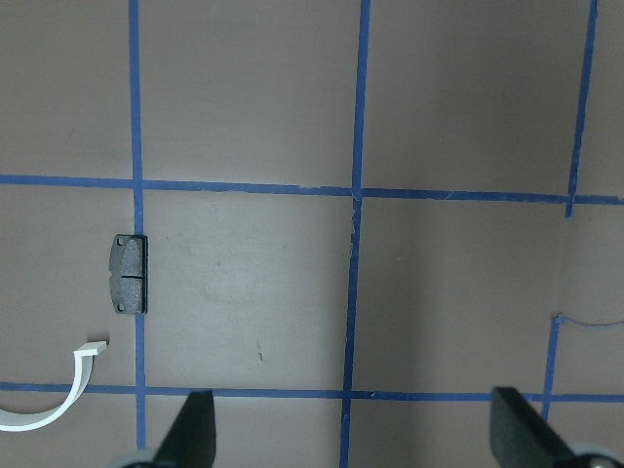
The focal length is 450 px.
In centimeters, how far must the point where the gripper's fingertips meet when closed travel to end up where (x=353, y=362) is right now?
38.0

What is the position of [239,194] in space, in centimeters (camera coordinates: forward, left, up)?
(49.6, 8.2, 4.5)

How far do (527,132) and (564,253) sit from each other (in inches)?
5.70

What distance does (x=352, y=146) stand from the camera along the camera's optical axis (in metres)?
0.492

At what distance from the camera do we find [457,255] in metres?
0.513

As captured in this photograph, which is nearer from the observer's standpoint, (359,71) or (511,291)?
(359,71)

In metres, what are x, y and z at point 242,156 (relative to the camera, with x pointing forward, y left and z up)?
(0.490, 0.078, 0.086)

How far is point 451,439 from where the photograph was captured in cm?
54.6

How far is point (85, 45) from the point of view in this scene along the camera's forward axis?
0.468 meters

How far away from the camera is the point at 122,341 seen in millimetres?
515

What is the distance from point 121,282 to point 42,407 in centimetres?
18.3

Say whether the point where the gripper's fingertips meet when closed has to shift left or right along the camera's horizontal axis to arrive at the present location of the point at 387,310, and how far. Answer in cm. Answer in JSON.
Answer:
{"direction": "right", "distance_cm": 7.1}

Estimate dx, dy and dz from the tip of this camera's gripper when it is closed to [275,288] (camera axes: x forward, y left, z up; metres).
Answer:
(0.352, 0.057, -0.002)

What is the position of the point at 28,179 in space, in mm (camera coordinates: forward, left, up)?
(486, 308, 60)

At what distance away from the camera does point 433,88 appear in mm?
485

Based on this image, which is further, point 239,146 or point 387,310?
point 387,310

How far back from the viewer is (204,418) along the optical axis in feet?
0.431

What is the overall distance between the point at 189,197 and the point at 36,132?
6.84 inches

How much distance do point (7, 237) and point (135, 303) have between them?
0.157 m

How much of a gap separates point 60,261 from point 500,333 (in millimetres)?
506

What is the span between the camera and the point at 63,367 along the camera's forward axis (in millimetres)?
517

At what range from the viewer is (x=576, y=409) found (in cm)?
54.5

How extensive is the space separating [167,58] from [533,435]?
47.7 cm

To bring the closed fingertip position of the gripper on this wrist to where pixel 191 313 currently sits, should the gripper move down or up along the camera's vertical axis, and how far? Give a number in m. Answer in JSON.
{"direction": "down", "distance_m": 0.031}
